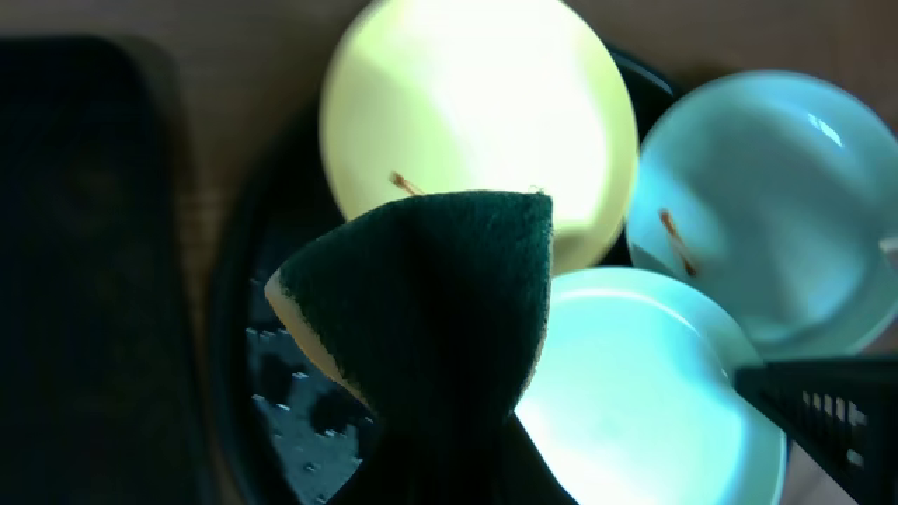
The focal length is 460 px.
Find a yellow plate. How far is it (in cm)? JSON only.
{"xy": [477, 114], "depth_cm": 27.5}
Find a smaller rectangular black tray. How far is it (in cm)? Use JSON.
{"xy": [84, 267], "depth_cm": 22.4}
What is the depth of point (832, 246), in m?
0.313
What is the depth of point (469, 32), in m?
0.263
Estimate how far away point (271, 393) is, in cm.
23.6
